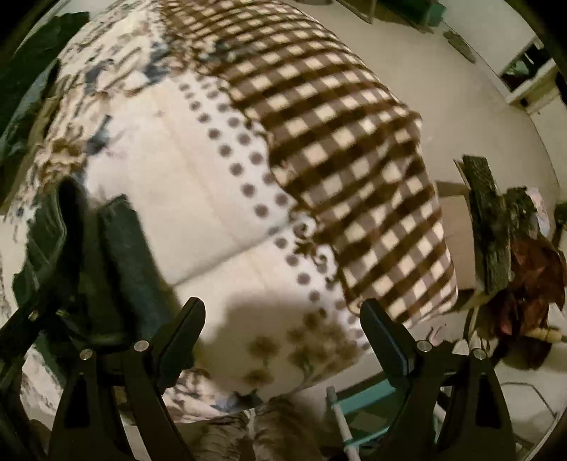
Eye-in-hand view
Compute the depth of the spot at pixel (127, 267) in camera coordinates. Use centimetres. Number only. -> 14.9
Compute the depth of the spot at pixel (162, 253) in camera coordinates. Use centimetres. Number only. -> 16.2
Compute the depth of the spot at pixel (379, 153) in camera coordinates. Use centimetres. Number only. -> 16.1
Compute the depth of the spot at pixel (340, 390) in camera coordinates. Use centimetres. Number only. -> 60.0
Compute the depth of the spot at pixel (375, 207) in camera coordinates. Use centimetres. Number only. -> 16.8
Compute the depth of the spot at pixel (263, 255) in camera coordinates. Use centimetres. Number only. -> 16.8
